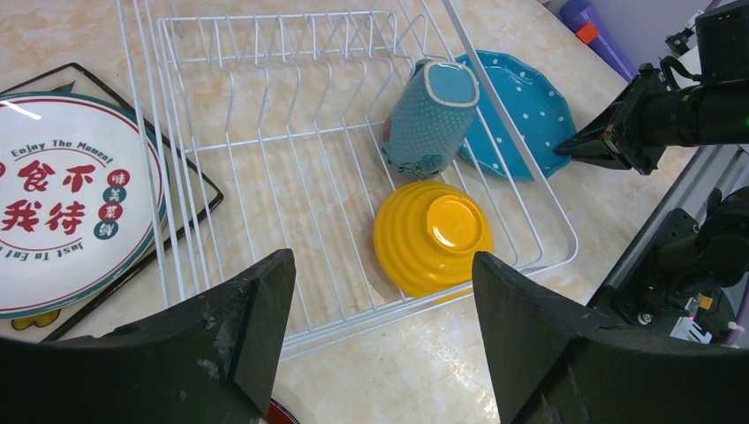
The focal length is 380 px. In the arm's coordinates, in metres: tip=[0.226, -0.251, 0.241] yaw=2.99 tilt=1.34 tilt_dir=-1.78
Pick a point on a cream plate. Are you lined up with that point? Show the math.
Cream plate: pixel (76, 205)
Where the gripper would land if lowered vertically: (325, 340)
Error right in the image ~ -0.221 m
Error up in the image ~ 0.099 m
Image right, in the arm's axes = (cos(yaw), sin(yaw)) = (cos(2.99), sin(2.99)) = (-0.989, 0.151)
Image up, in the arm's axes = (-sin(yaw), cos(yaw)) = (-0.151, -0.989)
Move = error right * image right + error up * image up = -0.221 * (-0.989, 0.151) + 0.099 * (-0.151, -0.989) = (0.204, -0.131) m
New position = tip + move = (0.226, -0.251) + (0.204, -0.131) = (0.430, -0.382) m
Length of the move = sqrt(0.204**2 + (-0.131)**2) = 0.242 m
Lined up (within 0.02 m)? 0.242 >= 0.02, so no
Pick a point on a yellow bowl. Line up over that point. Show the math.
Yellow bowl: pixel (433, 230)
Where the gripper would land if lowered vertically: (325, 340)
Error right in the image ~ 0.080 m
Error up in the image ~ 0.084 m
Image right, in the arm's axes = (cos(yaw), sin(yaw)) = (cos(2.99), sin(2.99)) = (-0.989, 0.151)
Image up, in the arm's axes = (-sin(yaw), cos(yaw)) = (-0.151, -0.989)
Move = error right * image right + error up * image up = 0.080 * (-0.989, 0.151) + 0.084 * (-0.151, -0.989) = (-0.092, -0.071) m
New position = tip + move = (0.226, -0.251) + (-0.092, -0.071) = (0.134, -0.322) m
Length of the move = sqrt((-0.092)**2 + (-0.071)**2) = 0.116 m
Lined up before the move (within 0.02 m)? 0.116 >= 0.02, so no
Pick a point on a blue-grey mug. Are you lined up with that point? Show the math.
Blue-grey mug: pixel (427, 123)
Where the gripper would land if lowered vertically: (325, 340)
Error right in the image ~ 0.065 m
Error up in the image ~ 0.164 m
Image right, in the arm's axes = (cos(yaw), sin(yaw)) = (cos(2.99), sin(2.99)) = (-0.989, 0.151)
Image up, in the arm's axes = (-sin(yaw), cos(yaw)) = (-0.151, -0.989)
Move = error right * image right + error up * image up = 0.065 * (-0.989, 0.151) + 0.164 * (-0.151, -0.989) = (-0.089, -0.152) m
New position = tip + move = (0.226, -0.251) + (-0.089, -0.152) = (0.137, -0.403) m
Length of the move = sqrt((-0.089)**2 + (-0.152)**2) = 0.176 m
Lined up (within 0.02 m)? 0.176 >= 0.02, so no
